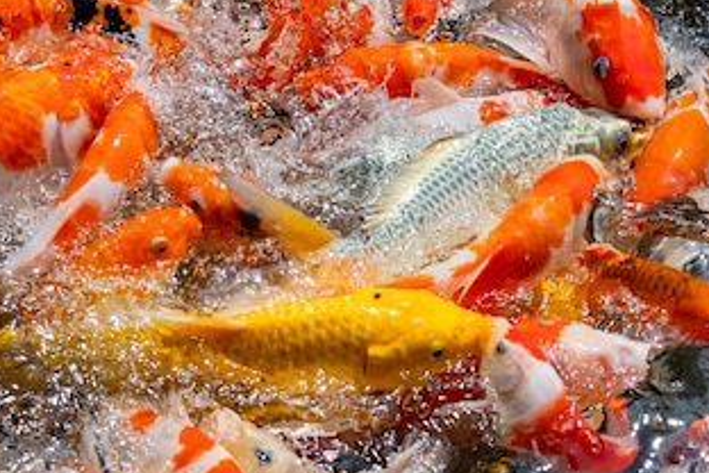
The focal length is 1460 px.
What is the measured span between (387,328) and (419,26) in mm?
1542

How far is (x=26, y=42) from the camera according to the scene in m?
4.50

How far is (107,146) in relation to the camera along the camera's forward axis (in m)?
4.00

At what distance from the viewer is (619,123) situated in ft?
14.1

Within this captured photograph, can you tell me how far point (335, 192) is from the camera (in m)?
4.22

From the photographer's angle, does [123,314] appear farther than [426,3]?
No

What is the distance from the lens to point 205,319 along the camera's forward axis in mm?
3581

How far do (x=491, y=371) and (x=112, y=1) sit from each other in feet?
5.89

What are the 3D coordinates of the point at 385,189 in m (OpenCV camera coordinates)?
(0.09, -0.13, 4.12)

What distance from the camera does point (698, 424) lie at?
12.0ft

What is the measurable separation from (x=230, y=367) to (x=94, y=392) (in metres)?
0.35

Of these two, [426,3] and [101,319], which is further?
[426,3]

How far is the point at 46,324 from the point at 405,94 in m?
1.40

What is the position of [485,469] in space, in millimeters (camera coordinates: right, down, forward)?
(325, 580, 3612)

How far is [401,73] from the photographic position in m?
4.44

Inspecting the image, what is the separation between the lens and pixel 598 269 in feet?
12.9

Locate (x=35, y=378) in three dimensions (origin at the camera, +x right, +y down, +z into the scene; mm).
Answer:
(-797, 355, 3639)

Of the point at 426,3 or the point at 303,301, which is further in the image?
the point at 426,3

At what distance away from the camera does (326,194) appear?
422cm

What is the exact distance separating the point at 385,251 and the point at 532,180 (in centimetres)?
52

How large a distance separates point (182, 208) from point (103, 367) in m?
0.52
